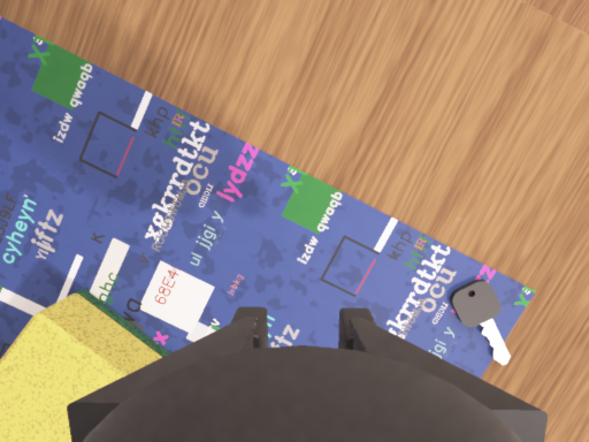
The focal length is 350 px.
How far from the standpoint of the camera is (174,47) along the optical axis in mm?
184

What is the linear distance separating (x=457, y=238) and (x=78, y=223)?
0.215 meters

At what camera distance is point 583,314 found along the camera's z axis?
0.202m

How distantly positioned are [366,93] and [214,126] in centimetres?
8.4

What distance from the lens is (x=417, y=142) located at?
19.0cm

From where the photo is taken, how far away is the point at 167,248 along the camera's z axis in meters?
0.198

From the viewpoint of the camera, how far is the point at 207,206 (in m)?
0.194

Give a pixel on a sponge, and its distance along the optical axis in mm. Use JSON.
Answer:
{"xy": [66, 365], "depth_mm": 169}

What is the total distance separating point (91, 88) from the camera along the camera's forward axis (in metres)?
0.186

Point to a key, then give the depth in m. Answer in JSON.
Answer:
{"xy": [480, 313], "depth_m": 0.197}

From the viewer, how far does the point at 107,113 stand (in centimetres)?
18.8

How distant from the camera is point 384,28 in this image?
0.595 ft

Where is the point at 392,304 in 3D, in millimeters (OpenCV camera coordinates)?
(57, 48, 201)

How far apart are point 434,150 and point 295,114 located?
0.079 metres

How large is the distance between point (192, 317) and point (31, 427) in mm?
91

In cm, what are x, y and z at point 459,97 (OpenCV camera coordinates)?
(8.8, -6.6, 18.6)
